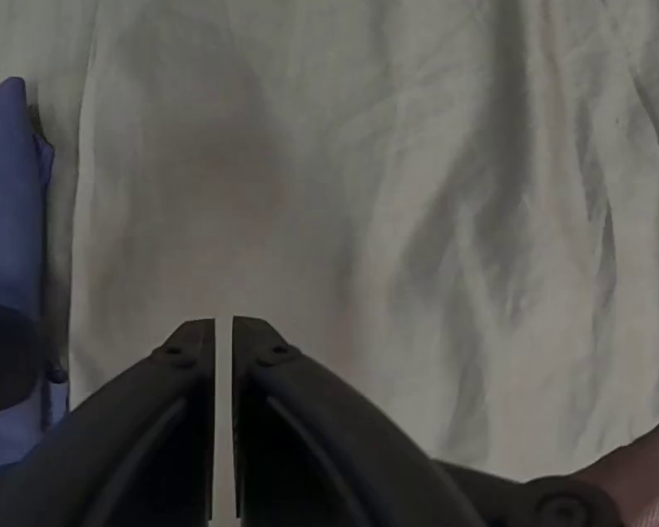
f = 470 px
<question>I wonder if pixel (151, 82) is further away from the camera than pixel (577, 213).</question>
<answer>yes</answer>
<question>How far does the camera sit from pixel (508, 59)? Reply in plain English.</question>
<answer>In camera coordinates, pixel (508, 59) has a depth of 0.149 m.</answer>
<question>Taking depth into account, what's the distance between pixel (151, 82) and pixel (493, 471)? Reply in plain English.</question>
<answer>As the crow flies, pixel (151, 82) to pixel (493, 471) is 0.196 m.</answer>
